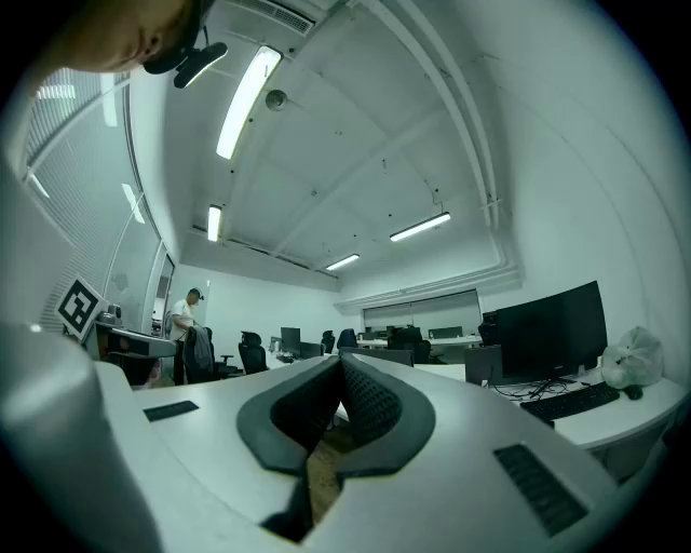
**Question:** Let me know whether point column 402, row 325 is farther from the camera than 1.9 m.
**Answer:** Yes.

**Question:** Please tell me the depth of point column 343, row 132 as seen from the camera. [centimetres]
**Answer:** About 175.8 cm from the camera.

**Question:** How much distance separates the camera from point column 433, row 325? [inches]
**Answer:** Estimated at 146.0 in.

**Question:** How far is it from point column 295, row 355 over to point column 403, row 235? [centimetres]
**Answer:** Roughly 274.7 cm.

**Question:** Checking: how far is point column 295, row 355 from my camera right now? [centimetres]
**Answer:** 218.4 cm or so.

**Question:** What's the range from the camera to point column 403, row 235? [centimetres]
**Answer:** The camera is 293.6 cm from point column 403, row 235.

